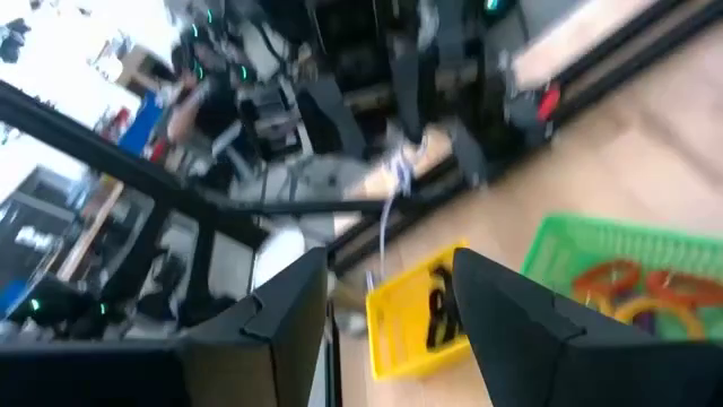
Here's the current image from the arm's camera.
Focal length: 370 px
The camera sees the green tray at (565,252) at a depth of 35.7 cm.
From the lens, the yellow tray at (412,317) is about 46.2 cm away.
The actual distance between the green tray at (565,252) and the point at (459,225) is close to 15.7 cm.
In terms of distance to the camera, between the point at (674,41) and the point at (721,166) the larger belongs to the point at (674,41).
